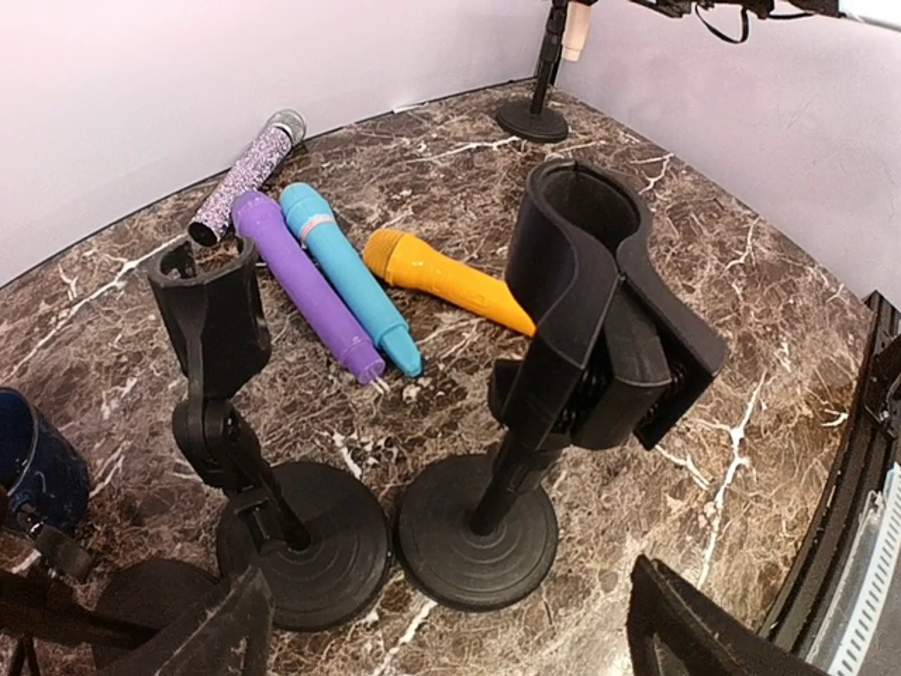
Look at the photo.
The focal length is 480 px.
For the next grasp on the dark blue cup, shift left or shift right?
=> left
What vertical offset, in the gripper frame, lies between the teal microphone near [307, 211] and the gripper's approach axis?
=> 23 mm up
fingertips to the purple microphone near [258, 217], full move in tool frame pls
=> 169 mm left, 22 mm up and 358 mm forward
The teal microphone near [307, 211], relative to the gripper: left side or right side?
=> left
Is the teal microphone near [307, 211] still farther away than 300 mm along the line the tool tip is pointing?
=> yes
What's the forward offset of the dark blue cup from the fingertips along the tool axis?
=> 104 mm
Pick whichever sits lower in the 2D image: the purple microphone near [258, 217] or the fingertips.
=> the fingertips
